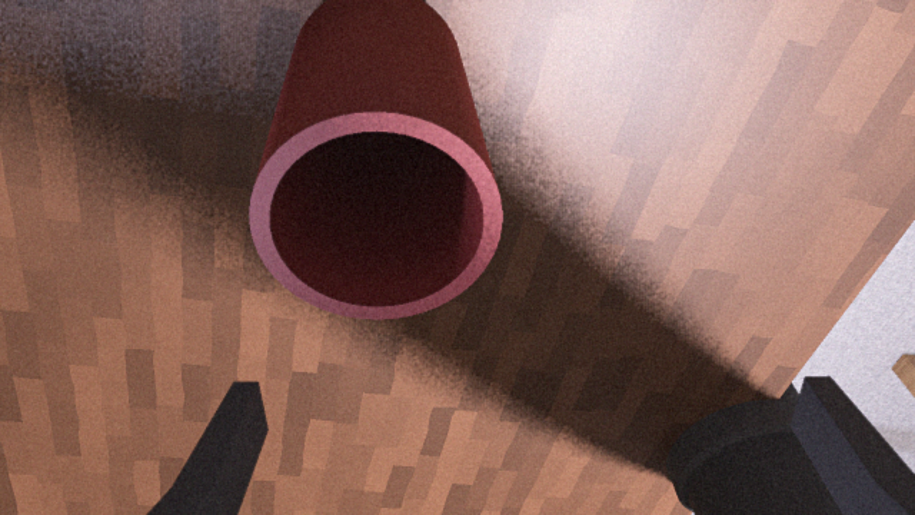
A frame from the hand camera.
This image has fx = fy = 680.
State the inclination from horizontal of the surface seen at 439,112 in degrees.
90
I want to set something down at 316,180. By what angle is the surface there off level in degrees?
89
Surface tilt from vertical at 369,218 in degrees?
1
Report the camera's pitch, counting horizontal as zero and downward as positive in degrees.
52
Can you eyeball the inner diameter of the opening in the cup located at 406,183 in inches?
2
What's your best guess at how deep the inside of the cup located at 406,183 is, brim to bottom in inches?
4
